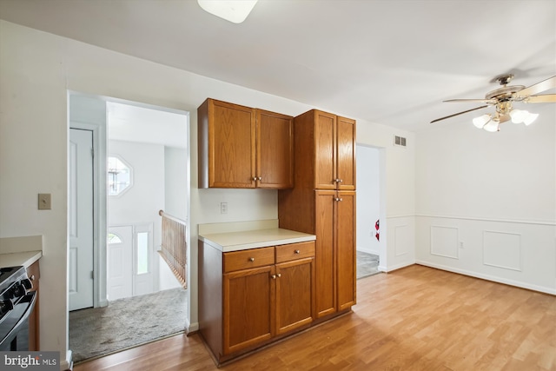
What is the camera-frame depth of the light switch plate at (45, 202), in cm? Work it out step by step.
Edge pixels: (44, 193), (44, 210)
Physical size across the line of sight ~ 12.5 cm
Apparent size = 210 - 193 = 17 px
Focal length ~ 250 px
Depth = focal length * physical size / apparent size = 250 * 12.5 / 17 = 183.8 cm
